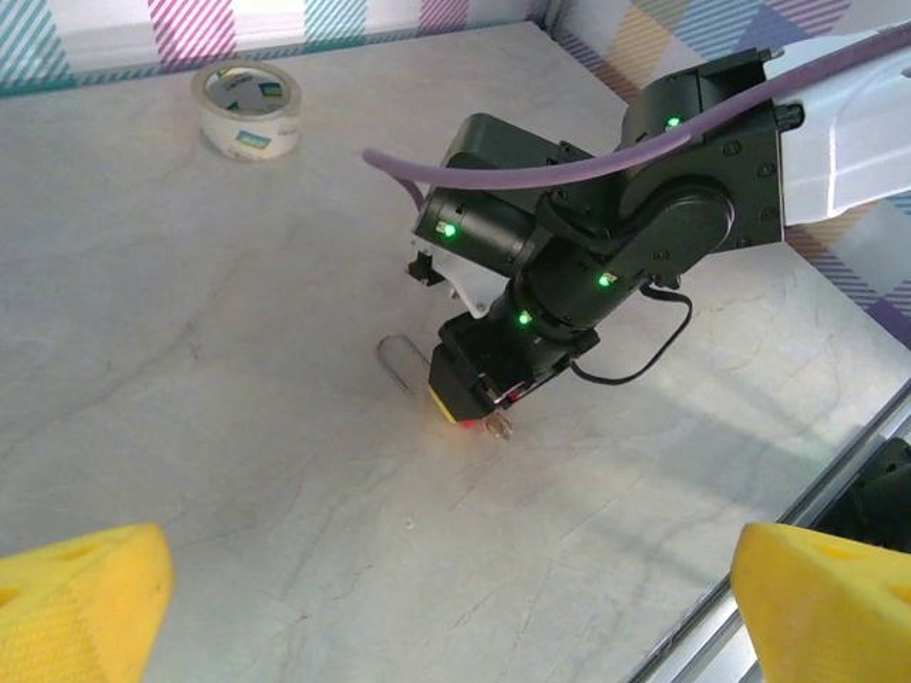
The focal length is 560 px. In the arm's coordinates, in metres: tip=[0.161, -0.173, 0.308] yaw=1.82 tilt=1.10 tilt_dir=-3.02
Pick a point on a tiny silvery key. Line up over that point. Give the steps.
Tiny silvery key: pixel (498, 427)
Where the gripper would land: below the image
Error right in the image ≈ 0.110 m
Error up in the image ≈ 0.182 m
Image right, in the arm's axes = (cos(yaw), sin(yaw)) = (cos(1.82), sin(1.82)) = (-0.247, 0.969)
Image up, in the arm's axes = (-sin(yaw), cos(yaw)) = (-0.969, -0.247)
Move = error right × image right + error up × image up = 0.110 × (-0.247, 0.969) + 0.182 × (-0.969, -0.247) = (-0.204, 0.062) m
Goal = tip + move = (0.161, -0.173) + (-0.204, 0.062) = (-0.043, -0.111) m
Length of the move = √((-0.204)² + 0.062²) = 0.213 m
Lined up to begin with (within 0.02 m)? 0.213 ≥ 0.02, so no
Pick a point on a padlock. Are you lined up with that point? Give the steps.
Padlock: pixel (402, 364)
Where the gripper would land: below the image
Error right in the image ≈ 0.031 m
Error up in the image ≈ 0.231 m
Image right, in the arm's axes = (cos(yaw), sin(yaw)) = (cos(1.82), sin(1.82)) = (-0.247, 0.969)
Image up, in the arm's axes = (-sin(yaw), cos(yaw)) = (-0.969, -0.247)
Move = error right × image right + error up × image up = 0.031 × (-0.247, 0.969) + 0.231 × (-0.969, -0.247) = (-0.231, -0.027) m
Goal = tip + move = (0.161, -0.173) + (-0.231, -0.027) = (-0.070, -0.200) m
Length of the move = √((-0.231)² + (-0.027)²) = 0.233 m
Lined up (within 0.02 m)? 0.233 ≥ 0.02, so no
